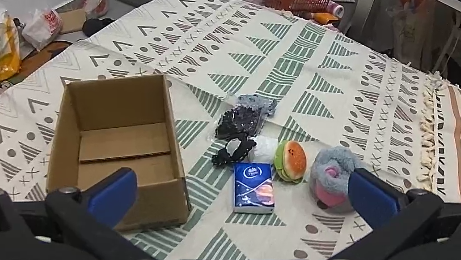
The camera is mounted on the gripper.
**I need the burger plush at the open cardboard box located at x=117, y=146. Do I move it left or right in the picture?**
left

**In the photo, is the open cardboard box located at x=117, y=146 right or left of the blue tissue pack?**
left

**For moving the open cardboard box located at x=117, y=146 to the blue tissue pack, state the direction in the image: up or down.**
down

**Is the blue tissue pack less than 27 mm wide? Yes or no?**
no

